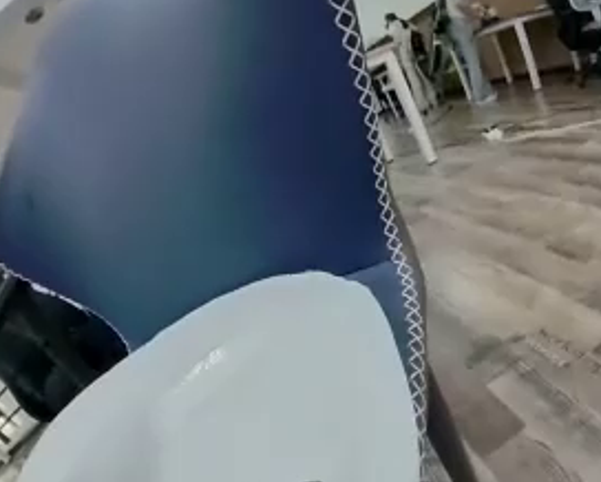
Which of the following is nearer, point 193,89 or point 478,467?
point 193,89

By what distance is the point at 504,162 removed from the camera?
142.9 cm

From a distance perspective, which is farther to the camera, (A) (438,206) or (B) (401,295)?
(A) (438,206)

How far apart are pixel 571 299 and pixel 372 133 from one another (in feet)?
2.218

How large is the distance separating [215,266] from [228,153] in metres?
0.093

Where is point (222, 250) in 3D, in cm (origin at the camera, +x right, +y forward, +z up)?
(-6.2, 27.3, -0.7)

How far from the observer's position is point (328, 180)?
22.7 centimetres

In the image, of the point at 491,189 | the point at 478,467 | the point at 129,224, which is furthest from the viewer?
the point at 491,189

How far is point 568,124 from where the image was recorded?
1.454 meters

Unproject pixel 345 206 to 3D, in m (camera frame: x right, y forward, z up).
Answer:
(0.030, 0.231, 0.024)

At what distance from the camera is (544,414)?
0.409 m

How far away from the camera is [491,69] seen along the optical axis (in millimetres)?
3813

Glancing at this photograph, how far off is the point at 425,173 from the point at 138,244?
6.034 feet

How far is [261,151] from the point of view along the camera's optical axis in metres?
0.231

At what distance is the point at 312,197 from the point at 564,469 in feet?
1.706

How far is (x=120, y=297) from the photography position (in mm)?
332

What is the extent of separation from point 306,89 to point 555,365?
0.616 m

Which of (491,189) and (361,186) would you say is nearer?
(361,186)

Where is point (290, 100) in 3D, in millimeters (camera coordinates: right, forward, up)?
(-8, 213, 88)

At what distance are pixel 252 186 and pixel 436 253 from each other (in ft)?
3.095

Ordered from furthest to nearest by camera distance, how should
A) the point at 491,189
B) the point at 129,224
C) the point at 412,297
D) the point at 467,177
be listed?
the point at 467,177 → the point at 491,189 → the point at 129,224 → the point at 412,297

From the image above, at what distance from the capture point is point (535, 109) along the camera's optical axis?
2001 mm

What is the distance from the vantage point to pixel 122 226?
29.4 cm
